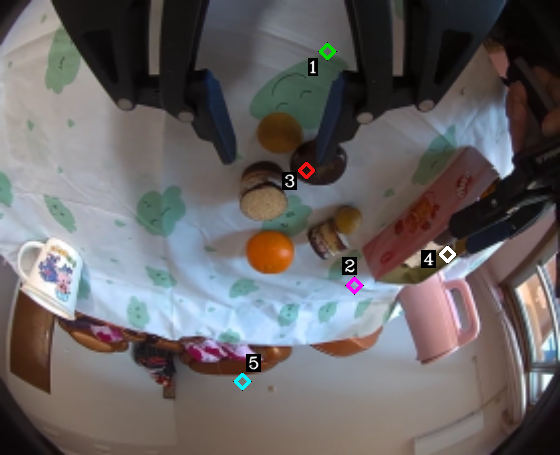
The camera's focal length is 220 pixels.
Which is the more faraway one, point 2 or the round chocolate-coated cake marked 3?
point 2
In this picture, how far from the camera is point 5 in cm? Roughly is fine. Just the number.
243
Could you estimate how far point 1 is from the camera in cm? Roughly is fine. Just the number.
10
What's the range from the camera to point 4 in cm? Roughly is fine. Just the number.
26
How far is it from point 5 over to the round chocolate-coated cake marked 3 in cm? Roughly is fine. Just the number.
343
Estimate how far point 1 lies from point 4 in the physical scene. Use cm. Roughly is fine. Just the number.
34
